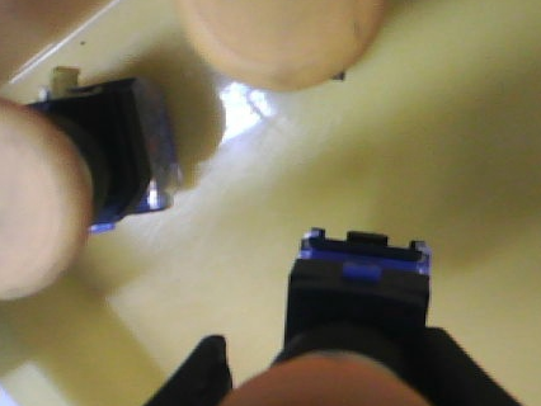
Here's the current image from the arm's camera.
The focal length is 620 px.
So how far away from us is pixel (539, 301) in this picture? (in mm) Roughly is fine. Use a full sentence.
Pixel (539, 301) is at a depth of 195 mm.
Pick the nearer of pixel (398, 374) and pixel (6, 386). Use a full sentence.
Of pixel (398, 374) and pixel (6, 386), the one in front from the camera's view is pixel (398, 374).
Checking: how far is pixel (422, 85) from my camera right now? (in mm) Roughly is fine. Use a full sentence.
The photo places pixel (422, 85) at a depth of 184 mm.
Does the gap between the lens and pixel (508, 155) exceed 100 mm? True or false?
True.
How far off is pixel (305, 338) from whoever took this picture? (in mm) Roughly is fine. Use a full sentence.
From where the picture was taken, pixel (305, 338) is about 104 mm away.
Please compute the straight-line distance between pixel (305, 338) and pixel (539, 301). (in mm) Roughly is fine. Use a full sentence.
As the crow flies, pixel (305, 338) to pixel (539, 301) is 121 mm.
